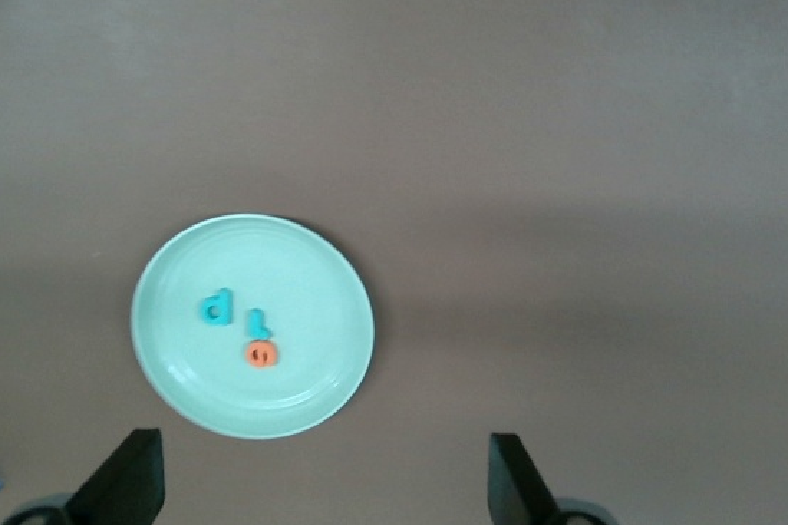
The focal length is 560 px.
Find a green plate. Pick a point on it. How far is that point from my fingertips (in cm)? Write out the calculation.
Where the fingertips would meet: at (331, 445), depth ≈ 16.4 cm
Green plate: at (283, 270), depth ≈ 46.8 cm
Forward = object depth - fingertip depth = 46.8 - 16.4 = 30.4 cm
Right of the fingertips ≈ -6.0 cm
Down from the fingertips ≈ -3.7 cm
Total distance = sqrt(forward^2 + right^2 + down^2) = sqrt(30.4^2 + (-6.0)^2 + (-3.7)^2) = 31.2 cm
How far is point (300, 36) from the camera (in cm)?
43.0
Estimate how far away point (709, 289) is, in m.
0.475
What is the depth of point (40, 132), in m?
0.448
